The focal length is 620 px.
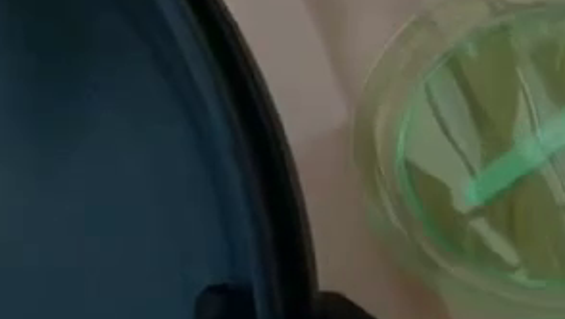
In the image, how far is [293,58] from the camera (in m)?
0.31

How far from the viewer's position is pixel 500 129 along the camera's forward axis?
25.9 centimetres

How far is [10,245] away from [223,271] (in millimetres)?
62

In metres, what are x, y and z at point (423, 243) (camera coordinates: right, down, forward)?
(0.055, 0.033, 0.245)

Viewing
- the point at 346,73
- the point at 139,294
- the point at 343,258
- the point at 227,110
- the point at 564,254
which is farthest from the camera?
the point at 346,73

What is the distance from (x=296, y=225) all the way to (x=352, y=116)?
7.93 inches

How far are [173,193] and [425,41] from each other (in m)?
0.20

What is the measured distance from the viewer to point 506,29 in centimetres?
28.1

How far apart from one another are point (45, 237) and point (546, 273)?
6.88 inches

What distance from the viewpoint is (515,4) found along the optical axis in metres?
0.29

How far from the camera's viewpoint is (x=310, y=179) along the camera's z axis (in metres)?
0.28

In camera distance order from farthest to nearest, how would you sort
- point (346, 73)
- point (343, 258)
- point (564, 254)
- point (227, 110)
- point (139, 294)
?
point (346, 73) → point (343, 258) → point (564, 254) → point (139, 294) → point (227, 110)

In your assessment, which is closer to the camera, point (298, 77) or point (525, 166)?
point (525, 166)

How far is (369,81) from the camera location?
29.2 cm

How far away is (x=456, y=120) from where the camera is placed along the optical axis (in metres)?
0.27

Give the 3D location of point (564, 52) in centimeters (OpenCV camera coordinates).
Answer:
(11.4, -4.3, 26.6)

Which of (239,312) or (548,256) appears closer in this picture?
(239,312)

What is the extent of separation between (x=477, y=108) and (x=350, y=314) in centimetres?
19.1

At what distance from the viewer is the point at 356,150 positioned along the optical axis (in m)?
0.28

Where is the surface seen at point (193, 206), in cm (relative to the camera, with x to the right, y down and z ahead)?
(-1.6, 0.9, 11.2)

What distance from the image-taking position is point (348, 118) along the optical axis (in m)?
0.28

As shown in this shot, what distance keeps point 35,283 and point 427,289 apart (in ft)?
0.49
